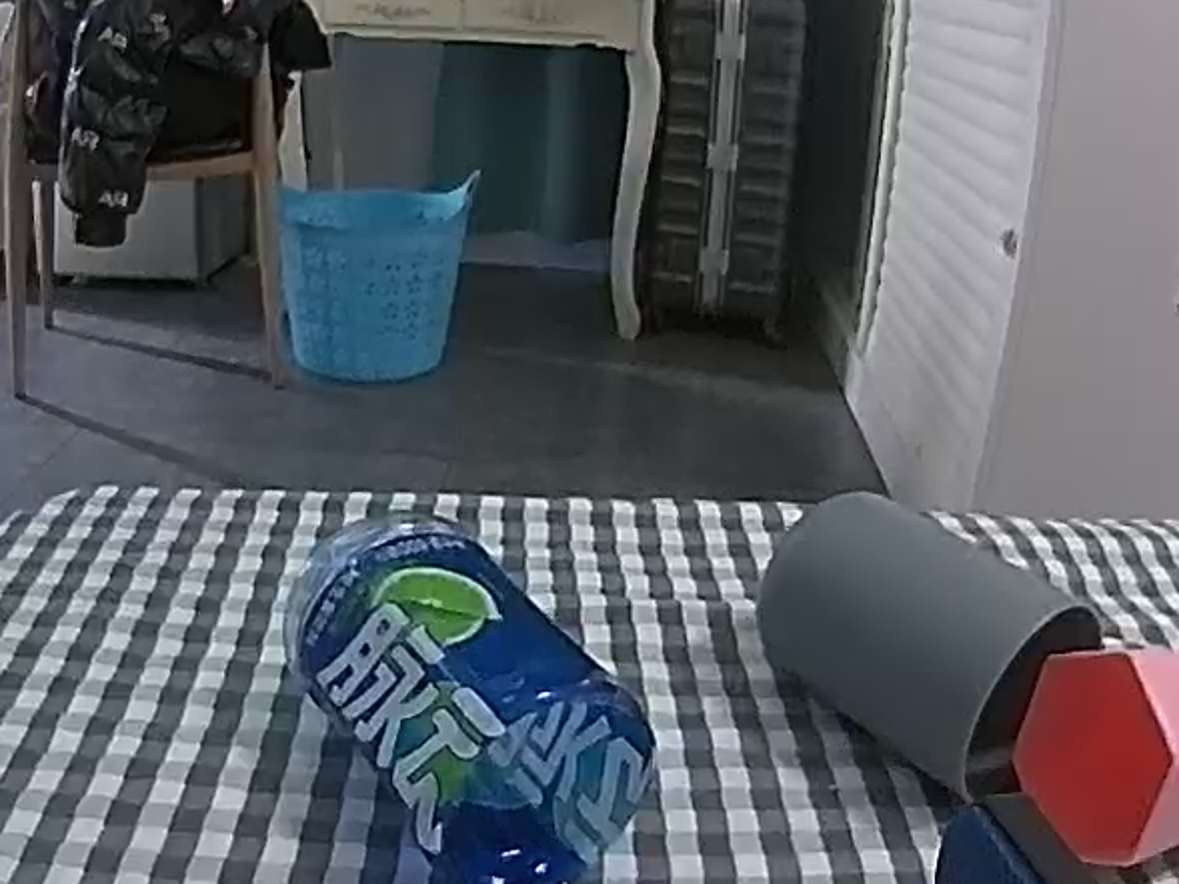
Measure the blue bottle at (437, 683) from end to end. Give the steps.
Real span ≈ 11.8 cm
Opposite edges: (315, 560), (603, 852)
Apparent span = √((603 − 315)² + (852 − 560)²) = 410 px
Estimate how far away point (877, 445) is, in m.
1.884
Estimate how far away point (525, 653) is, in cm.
31.3
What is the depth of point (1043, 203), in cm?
116.4
